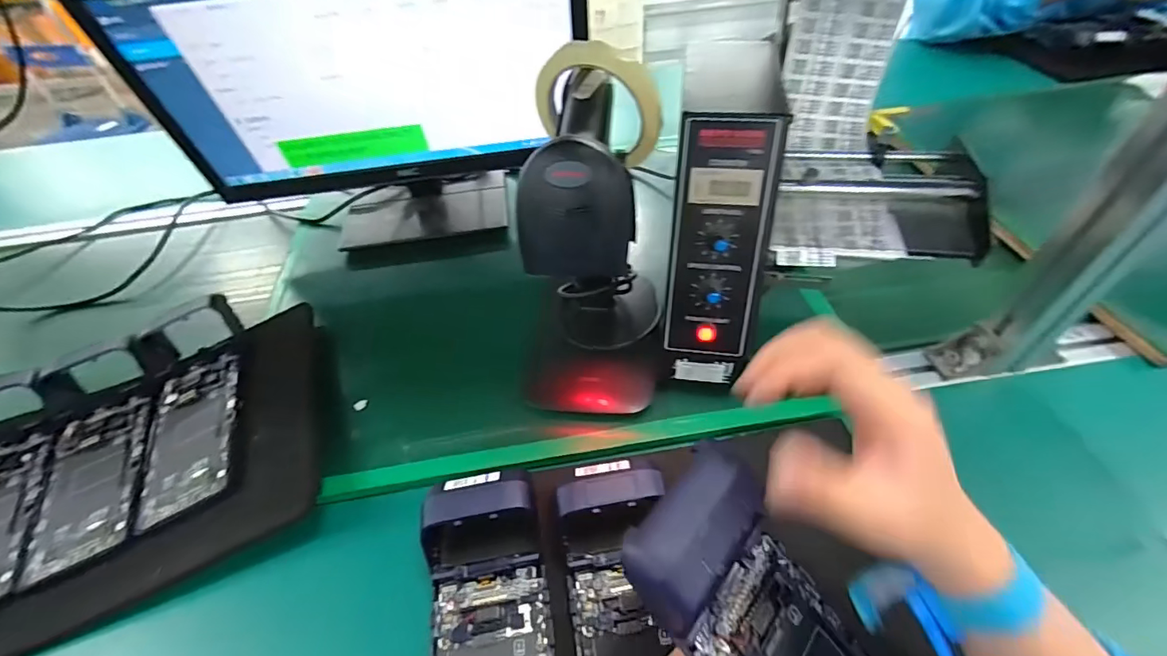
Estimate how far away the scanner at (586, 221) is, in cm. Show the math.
Opposite edges: (578, 68), (595, 415)
Real size ~ 27.4 cm
Apparent size = sqrt((595 - 578)**2 + (415 - 68)**2) = 347 px
Focal length ~ 490 px
Depth = focal length * real size / apparent size = 490 * 27.4 / 347 = 38.7 cm
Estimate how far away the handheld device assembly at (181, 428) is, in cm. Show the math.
Opposite edges: (221, 295), (134, 532)
Real size ~ 22.3 cm
Apparent size = sqrt((221 - 134)**2 + (532 - 295)**2) = 252 px
Depth = focal length * real size / apparent size = 490 * 22.3 / 252 = 43.4 cm
